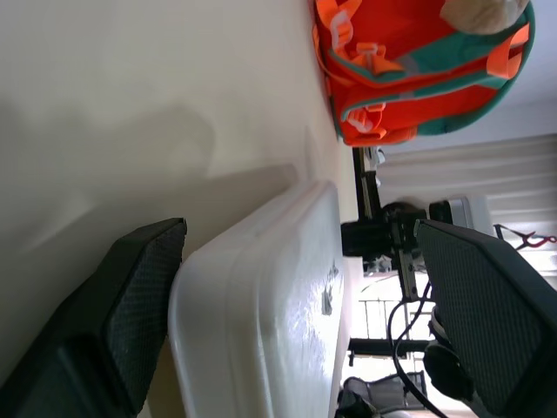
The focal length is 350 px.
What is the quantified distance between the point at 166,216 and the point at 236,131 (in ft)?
0.191

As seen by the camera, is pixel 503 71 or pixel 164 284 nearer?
pixel 164 284

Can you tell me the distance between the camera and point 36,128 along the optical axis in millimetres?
69

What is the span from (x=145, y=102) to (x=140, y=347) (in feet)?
0.212

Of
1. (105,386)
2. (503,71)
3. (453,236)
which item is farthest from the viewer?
(503,71)

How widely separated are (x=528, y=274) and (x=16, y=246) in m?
0.097

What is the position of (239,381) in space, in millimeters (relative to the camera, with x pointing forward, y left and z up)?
(71, 8, -36)

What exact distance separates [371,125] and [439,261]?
13.64 inches

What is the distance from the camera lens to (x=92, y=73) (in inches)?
3.16

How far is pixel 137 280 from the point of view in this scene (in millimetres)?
66

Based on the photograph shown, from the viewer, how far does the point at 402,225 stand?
0.296 meters

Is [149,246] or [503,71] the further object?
[503,71]

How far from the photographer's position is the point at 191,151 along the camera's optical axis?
0.115 m

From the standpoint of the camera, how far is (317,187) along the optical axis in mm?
169

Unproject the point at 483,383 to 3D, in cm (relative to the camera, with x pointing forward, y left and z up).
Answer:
(6.8, -4.1, -3.5)

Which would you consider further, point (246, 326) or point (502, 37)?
point (502, 37)

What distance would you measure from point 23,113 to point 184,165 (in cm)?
4.9

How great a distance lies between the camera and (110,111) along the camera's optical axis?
0.279ft

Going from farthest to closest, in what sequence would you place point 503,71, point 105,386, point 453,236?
point 503,71 → point 453,236 → point 105,386

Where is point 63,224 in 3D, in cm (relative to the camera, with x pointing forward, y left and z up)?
(7.4, 4.7, -0.3)

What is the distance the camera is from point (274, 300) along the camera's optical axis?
0.248ft

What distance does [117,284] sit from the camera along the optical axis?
6.2cm
